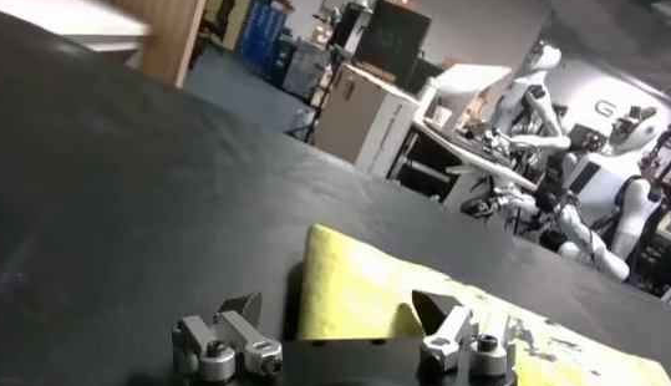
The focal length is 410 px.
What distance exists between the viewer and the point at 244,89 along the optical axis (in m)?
5.025

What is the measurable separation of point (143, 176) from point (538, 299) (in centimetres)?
40.6

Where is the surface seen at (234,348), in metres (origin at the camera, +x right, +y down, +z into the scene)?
(-0.039, 0.060, 0.155)

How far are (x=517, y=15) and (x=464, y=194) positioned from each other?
592.0 cm

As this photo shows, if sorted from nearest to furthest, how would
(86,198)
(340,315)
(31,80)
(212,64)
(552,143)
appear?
(340,315) < (86,198) < (31,80) < (552,143) < (212,64)

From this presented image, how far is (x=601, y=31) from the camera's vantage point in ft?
19.987

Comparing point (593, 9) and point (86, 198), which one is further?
point (593, 9)

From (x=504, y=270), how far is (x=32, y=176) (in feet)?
1.492

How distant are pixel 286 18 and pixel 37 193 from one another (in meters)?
7.422

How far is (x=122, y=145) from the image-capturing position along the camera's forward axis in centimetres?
32.9

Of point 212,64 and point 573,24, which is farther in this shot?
point 573,24

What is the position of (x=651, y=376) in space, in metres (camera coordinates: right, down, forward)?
(0.226, 0.131, 0.293)

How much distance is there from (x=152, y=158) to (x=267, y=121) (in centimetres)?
384.1

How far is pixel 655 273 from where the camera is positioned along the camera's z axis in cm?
366.1

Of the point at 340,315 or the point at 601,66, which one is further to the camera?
the point at 601,66

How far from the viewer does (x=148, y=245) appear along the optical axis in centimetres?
22.9

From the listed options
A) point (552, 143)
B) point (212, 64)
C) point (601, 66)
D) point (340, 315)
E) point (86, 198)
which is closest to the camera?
point (340, 315)

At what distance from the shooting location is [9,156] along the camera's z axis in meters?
0.245

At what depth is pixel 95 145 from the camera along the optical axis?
1.011 ft

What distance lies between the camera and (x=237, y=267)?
0.818ft

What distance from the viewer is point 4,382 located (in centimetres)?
12.9

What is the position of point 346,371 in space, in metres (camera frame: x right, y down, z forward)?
(0.004, 0.064, 0.144)

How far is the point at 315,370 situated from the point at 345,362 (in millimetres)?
12
